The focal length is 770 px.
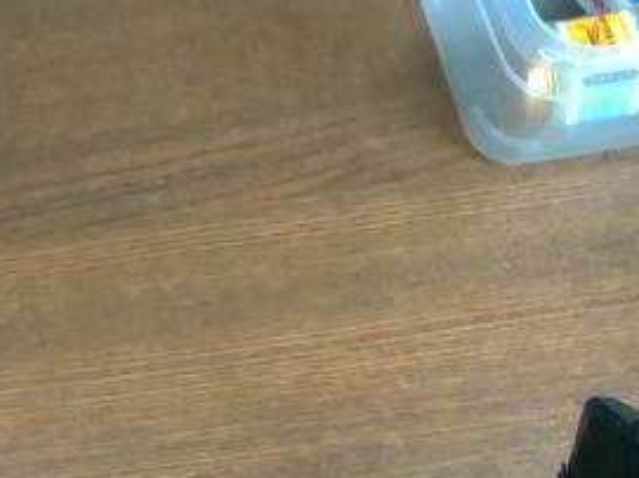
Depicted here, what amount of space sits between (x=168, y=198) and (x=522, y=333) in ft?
0.483

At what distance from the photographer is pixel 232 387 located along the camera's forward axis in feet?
0.956

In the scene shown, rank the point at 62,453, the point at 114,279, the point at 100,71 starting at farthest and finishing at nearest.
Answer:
the point at 100,71 > the point at 114,279 > the point at 62,453

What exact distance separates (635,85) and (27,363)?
240 mm

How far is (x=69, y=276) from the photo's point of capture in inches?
11.83

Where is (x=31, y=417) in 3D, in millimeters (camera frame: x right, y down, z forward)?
(-109, 68, 282)

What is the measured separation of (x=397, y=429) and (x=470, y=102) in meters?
0.129

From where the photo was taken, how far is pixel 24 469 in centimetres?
27.6

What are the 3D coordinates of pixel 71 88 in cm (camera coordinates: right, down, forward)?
(-11.1, -6.7, 32.8)

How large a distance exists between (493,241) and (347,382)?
0.081m

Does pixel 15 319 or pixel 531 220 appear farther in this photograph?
pixel 531 220

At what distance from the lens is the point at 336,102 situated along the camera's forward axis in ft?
1.092

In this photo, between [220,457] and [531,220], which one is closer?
[220,457]

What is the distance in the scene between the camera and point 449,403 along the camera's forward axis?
0.970 feet

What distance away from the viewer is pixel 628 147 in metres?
0.334

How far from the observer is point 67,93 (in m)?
0.327

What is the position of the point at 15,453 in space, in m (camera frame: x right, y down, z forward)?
(-0.113, 0.080, 0.278)

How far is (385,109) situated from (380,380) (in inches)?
4.49

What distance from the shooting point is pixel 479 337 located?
11.97 inches

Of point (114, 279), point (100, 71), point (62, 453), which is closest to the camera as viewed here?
point (62, 453)

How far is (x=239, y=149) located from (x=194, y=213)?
3.4 cm

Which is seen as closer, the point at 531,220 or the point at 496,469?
the point at 496,469

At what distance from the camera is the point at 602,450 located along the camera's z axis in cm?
9.7
